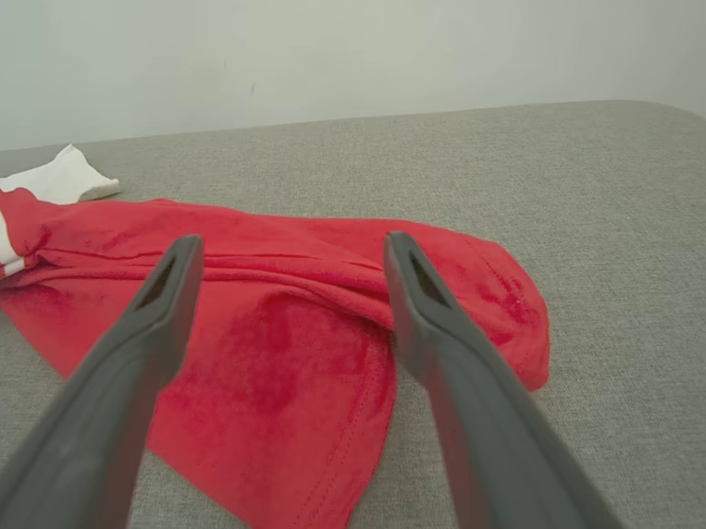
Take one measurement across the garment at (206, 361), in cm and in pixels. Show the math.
Physical span ≈ 12.5 cm
Edges: (191, 481), (226, 209)
Span in pixels = sqrt((226 - 191)^2 + (481 - 209)^2) = 274 px
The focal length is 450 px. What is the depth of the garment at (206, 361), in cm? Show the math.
Distance = focal length * physical span / span in pixels = 450 * 12.5 / 274 = 20.5 cm
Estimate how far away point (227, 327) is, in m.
0.193
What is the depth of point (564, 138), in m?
0.378
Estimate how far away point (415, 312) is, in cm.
8.5
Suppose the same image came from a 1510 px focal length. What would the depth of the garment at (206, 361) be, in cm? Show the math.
Distance = focal length * physical span / span in pixels = 1510 * 12.5 / 274 = 68.9 cm
